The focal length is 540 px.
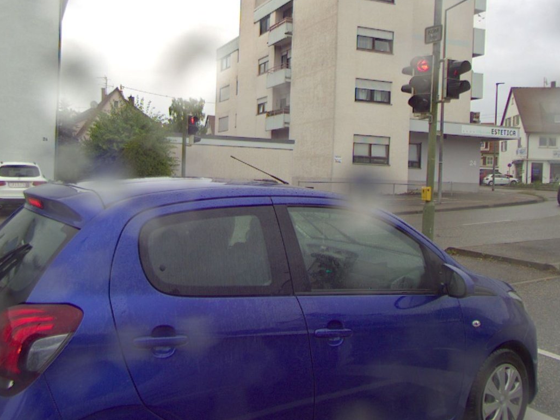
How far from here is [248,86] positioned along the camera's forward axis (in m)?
39.3

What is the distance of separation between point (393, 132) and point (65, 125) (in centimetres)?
4158

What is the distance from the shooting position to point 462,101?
119 ft

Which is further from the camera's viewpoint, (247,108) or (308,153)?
(247,108)

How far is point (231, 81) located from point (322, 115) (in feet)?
62.8

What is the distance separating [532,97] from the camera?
75.7 metres

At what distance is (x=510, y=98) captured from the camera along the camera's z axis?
252 feet

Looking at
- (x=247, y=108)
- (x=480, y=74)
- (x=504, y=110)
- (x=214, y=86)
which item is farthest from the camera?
(x=504, y=110)

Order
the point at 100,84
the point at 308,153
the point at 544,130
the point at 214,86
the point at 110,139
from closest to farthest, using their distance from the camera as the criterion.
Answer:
1. the point at 110,139
2. the point at 308,153
3. the point at 214,86
4. the point at 100,84
5. the point at 544,130

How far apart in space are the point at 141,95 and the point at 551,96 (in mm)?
70620

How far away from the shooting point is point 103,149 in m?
17.0

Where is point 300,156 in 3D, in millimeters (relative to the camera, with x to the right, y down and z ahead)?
(1163, -3082, 32548)

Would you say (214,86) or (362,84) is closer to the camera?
(362,84)

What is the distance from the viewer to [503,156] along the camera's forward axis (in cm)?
7946

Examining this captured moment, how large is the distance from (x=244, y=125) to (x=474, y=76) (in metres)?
15.7

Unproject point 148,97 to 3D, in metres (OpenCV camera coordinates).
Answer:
(-4.77, -3.90, 18.74)

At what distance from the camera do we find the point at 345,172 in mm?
30362

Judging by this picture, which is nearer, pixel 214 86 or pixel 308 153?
pixel 308 153

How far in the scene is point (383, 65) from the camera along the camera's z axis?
31.2 metres

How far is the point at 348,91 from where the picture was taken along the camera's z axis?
30104 millimetres

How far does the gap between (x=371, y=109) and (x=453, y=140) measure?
7895 mm

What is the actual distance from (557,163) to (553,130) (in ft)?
13.1

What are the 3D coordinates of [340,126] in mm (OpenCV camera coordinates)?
(3232, -4442, 30014)
